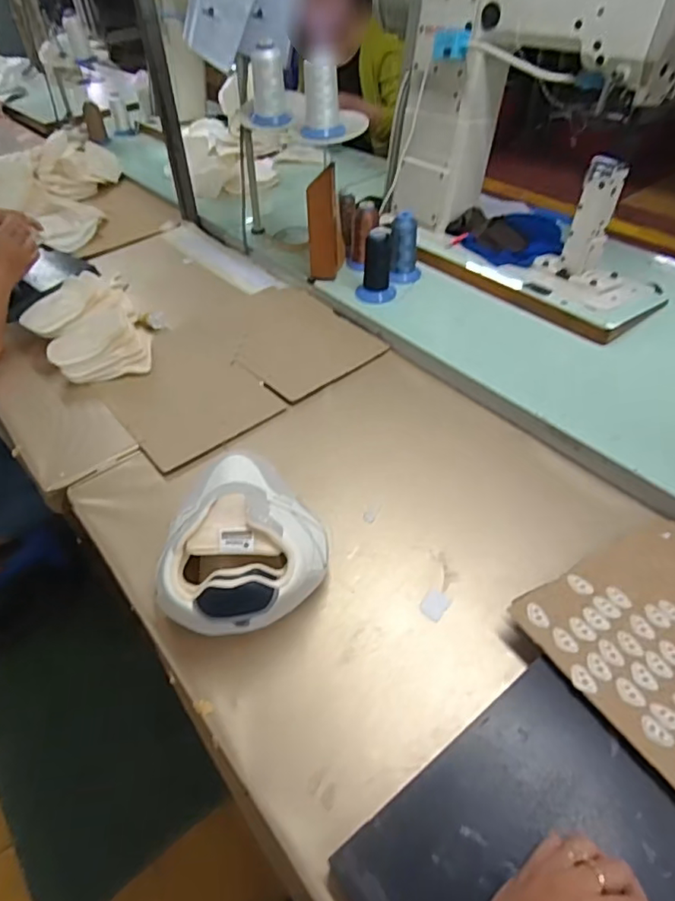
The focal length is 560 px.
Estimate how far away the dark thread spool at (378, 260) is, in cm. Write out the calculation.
Edges: (378, 226), (378, 303)
True span ≈ 13.3 cm
Span in pixels = 303 − 226 = 77 px
Depth = focal length × true span / span in pixels = 560 × 13.3 / 77 = 96.7 cm
